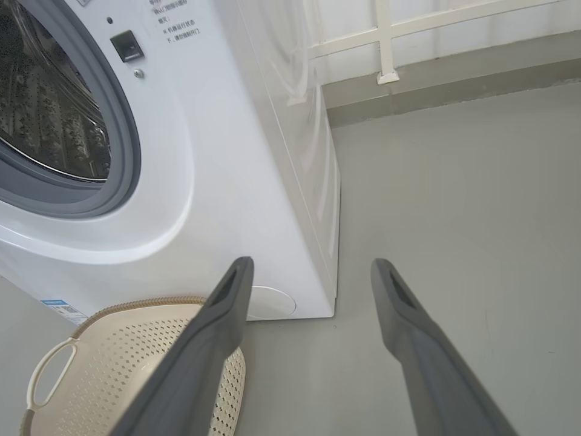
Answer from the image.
deeper of the basket at (115, 363) and the spot at (302, 418): the basket at (115, 363)
the basket at (115, 363) → the white railing at (388, 42) length: 107.4 centimeters
nearer of the spot at (560, 400) and the white railing at (388, 42): the spot at (560, 400)
the spot at (94, 415) range from camera: 47.6 centimeters
Euclidean the spot at (511, 70)–the spot at (302, 418): 100.2 centimeters
farther item, the spot at (381, 94) vs the spot at (295, 186): the spot at (381, 94)
distance between the spot at (176, 298) and the spot at (381, 94): 82.5 centimeters
